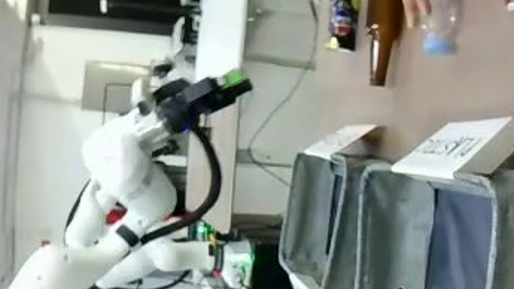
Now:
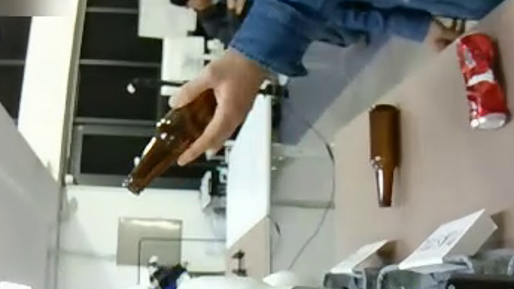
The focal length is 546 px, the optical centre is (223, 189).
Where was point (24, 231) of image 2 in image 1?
out of view
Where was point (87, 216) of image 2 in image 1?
[53, 59]
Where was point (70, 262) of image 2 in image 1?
[34, 107]
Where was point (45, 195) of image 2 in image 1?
[9, 36]
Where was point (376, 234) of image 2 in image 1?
[362, 115]
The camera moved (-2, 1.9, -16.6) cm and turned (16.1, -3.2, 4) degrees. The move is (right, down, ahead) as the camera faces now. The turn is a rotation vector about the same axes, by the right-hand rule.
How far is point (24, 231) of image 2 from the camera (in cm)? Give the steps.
Match in image 1: out of view, so can't triangulate
Depth by eye: about 448.6 cm
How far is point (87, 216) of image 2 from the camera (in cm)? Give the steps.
Match in image 1: (53, 59)
Lens distortion: too large to triangulate
Depth by eye: about 550.2 cm
